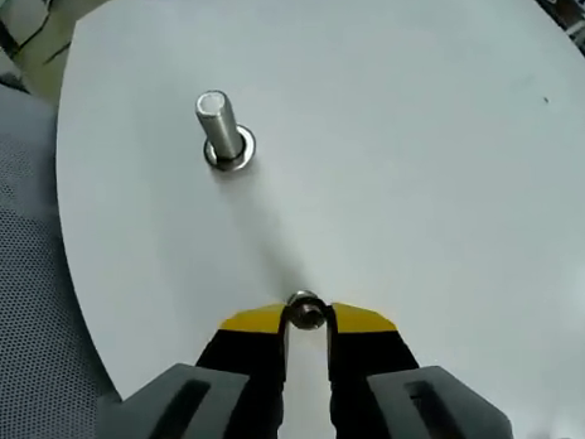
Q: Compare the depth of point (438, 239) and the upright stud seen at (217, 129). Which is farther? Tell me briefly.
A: It would be point (438, 239).
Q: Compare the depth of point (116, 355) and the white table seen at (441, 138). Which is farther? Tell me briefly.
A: It would be the white table seen at (441, 138).
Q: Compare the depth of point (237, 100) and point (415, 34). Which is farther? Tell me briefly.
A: It would be point (415, 34).
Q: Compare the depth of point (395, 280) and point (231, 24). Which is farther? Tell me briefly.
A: It would be point (231, 24).
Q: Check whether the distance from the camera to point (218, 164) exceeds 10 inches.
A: No.
